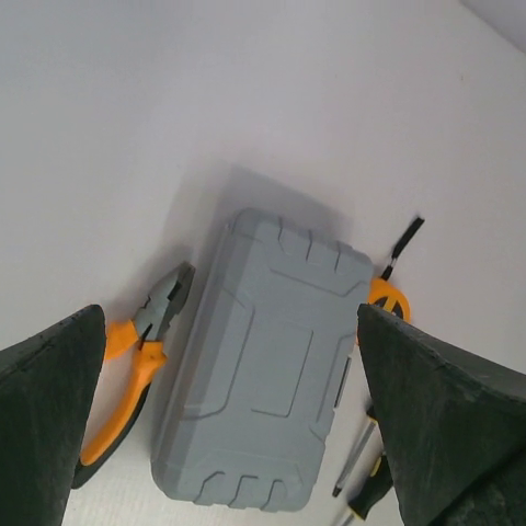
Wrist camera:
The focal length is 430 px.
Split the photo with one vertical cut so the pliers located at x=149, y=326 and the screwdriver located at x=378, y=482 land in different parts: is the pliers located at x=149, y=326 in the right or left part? left
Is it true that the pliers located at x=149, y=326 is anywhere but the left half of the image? no
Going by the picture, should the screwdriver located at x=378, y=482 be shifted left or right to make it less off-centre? left
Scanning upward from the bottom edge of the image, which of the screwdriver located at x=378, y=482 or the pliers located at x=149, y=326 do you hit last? the pliers
